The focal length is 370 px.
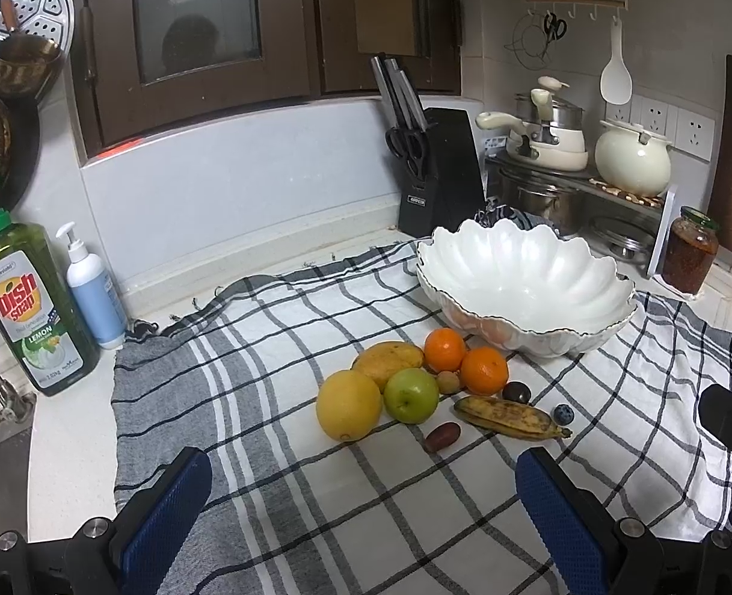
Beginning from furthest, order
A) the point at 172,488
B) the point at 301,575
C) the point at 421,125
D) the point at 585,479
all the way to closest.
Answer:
1. the point at 421,125
2. the point at 585,479
3. the point at 301,575
4. the point at 172,488

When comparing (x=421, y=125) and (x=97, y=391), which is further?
(x=421, y=125)

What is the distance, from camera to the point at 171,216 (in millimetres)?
487

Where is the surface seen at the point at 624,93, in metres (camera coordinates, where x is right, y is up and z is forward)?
(0.477, 0.404, 0.492)

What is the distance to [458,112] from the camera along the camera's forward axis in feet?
1.839

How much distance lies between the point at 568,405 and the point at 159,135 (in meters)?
0.620

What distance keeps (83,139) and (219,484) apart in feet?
1.686

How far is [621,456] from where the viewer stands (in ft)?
0.842

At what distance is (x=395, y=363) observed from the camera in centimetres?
34.0

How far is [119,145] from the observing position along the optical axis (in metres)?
0.430

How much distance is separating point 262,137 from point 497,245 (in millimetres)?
393

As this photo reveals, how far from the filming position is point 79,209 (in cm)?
39.5

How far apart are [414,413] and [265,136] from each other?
455 mm

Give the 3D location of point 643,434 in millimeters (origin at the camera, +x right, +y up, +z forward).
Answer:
(278, -125, 273)

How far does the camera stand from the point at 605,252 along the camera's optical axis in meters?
0.626

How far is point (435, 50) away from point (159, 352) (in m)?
0.787

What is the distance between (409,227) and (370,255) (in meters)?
0.125

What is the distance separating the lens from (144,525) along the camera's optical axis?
0.061m

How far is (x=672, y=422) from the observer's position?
0.907ft

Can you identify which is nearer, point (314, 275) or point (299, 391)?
point (299, 391)

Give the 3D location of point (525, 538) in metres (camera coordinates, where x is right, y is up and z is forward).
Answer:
(0.120, -0.172, 0.211)

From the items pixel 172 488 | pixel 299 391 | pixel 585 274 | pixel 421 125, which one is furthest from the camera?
pixel 421 125

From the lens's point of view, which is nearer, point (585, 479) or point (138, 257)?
point (585, 479)
